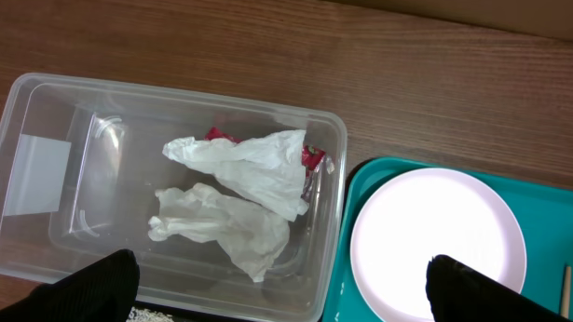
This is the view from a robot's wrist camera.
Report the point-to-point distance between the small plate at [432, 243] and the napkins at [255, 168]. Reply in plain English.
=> Around 0.218 m, point to point.
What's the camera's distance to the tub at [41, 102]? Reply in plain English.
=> 0.308 m.
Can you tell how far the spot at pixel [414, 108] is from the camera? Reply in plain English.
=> Roughly 0.365 m.
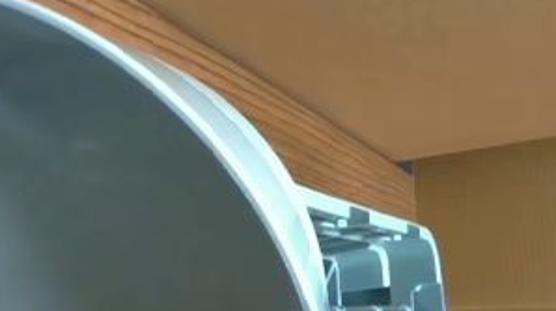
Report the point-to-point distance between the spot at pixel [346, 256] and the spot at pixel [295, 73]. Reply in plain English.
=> Around 0.150 m, point to point.
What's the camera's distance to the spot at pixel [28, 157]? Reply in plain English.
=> 0.143 m.
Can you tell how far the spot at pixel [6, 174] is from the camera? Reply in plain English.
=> Roughly 0.144 m.
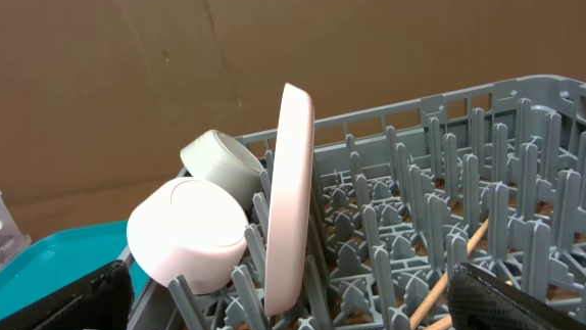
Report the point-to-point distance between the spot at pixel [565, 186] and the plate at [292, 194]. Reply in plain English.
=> Around 0.224 m, point to point.
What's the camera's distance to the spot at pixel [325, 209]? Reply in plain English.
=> 0.442 m.
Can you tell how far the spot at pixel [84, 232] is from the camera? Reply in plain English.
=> Roughly 0.538 m.
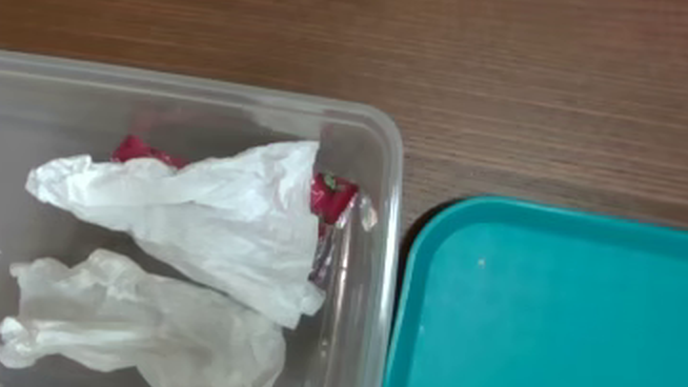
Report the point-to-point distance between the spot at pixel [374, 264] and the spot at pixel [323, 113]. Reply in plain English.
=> Around 0.070 m, point to point.
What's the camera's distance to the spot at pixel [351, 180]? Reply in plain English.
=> 0.344 m.
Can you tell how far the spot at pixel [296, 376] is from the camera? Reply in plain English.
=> Roughly 0.355 m.
